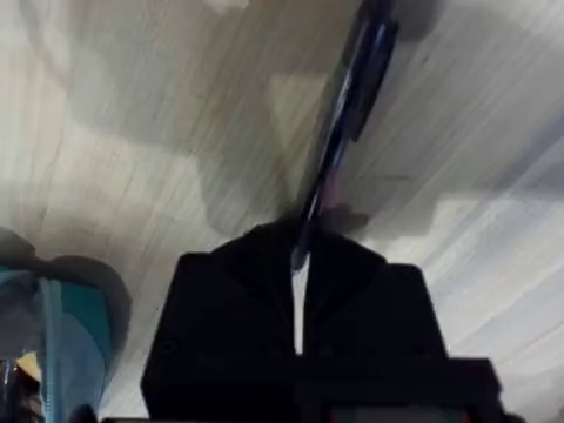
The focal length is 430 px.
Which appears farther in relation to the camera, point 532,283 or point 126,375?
point 126,375

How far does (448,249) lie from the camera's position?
8.26 inches

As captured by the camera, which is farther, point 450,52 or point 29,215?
point 29,215

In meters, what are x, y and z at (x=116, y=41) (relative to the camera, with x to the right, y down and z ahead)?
(-0.058, -0.060, 0.153)

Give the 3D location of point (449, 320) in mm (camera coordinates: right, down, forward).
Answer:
(96, 63, 245)

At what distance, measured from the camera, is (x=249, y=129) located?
0.173 metres

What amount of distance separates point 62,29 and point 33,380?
194 millimetres

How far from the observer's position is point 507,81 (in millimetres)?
155

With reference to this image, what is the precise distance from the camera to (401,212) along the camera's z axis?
0.196 m

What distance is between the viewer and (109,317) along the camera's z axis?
254 mm

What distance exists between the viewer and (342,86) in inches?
6.26

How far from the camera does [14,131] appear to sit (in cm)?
17.8

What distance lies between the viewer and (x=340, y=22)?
149 millimetres

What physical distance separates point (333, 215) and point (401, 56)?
8.1 centimetres

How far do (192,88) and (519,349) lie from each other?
0.244m

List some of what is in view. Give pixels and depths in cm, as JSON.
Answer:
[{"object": "bag", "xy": [20, 329], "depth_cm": 20.6}]

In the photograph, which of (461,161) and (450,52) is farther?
(461,161)

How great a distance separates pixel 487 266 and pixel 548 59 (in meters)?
0.106
